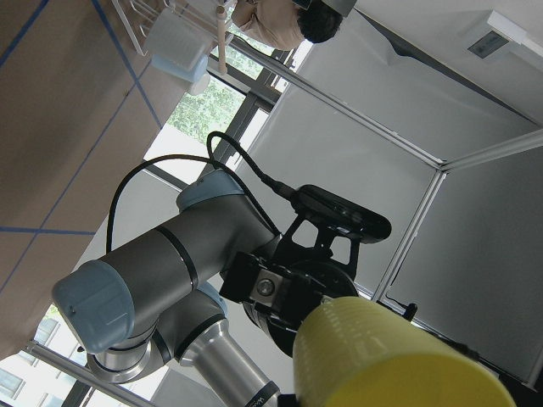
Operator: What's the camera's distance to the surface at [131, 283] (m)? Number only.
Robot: 0.39
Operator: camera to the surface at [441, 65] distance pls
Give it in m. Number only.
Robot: 2.84
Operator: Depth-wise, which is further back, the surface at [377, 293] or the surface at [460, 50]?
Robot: surface at [460, 50]
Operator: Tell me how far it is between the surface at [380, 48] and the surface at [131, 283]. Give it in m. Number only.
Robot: 2.85
